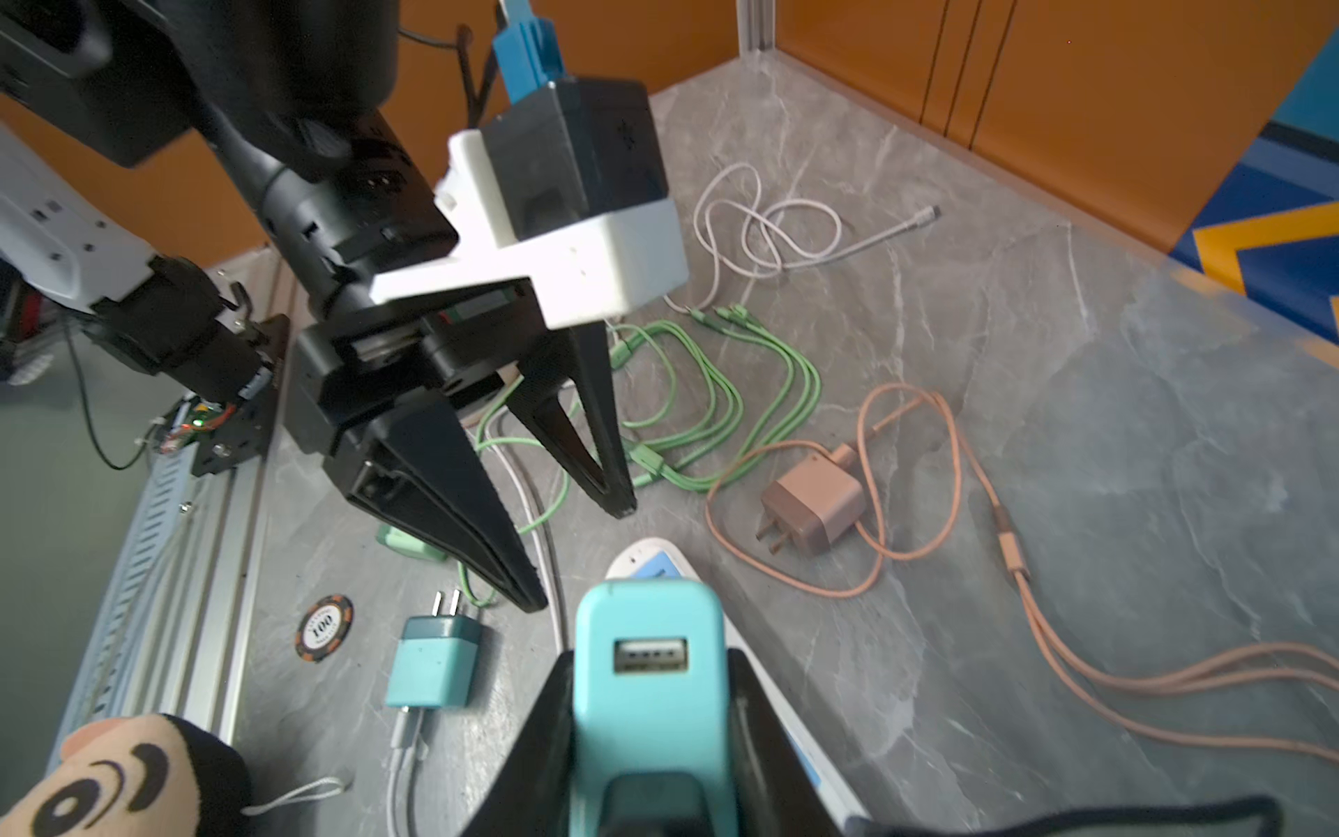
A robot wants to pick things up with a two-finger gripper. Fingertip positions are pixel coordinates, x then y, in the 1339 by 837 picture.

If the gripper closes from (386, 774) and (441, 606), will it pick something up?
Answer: Yes

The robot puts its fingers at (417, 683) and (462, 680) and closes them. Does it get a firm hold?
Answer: No

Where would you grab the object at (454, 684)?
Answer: [[379, 703], [500, 673]]

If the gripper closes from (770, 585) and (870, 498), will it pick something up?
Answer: Yes

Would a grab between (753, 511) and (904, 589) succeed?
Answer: Yes

